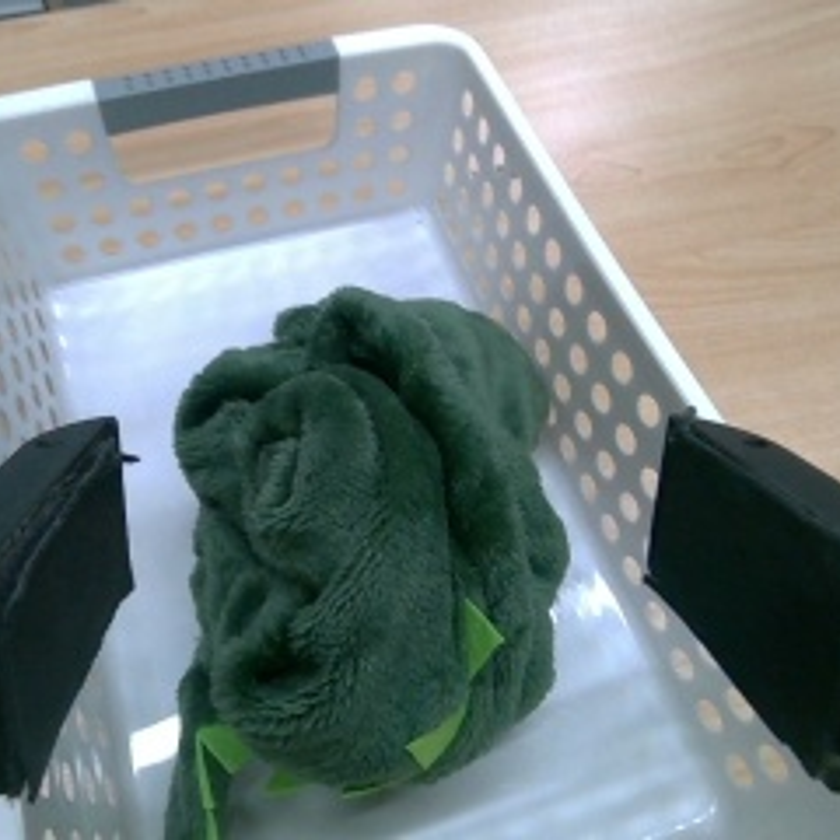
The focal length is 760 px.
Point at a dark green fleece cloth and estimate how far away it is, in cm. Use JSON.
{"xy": [358, 428], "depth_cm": 15.3}
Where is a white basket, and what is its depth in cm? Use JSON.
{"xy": [124, 274], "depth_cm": 29.1}
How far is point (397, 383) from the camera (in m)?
0.181
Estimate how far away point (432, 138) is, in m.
0.279
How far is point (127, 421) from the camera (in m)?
0.261
